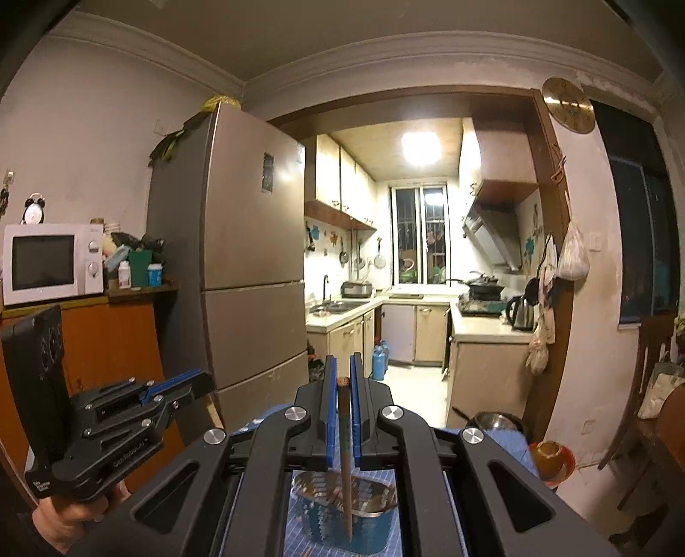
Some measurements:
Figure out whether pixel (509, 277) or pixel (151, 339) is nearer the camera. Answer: Pixel (151, 339).
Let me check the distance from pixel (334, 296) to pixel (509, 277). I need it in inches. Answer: 72.9 inches.
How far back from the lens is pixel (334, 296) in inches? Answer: 117.5 inches.
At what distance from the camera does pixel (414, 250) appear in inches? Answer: 131.6 inches.
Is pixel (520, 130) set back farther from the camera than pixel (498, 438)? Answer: Yep.
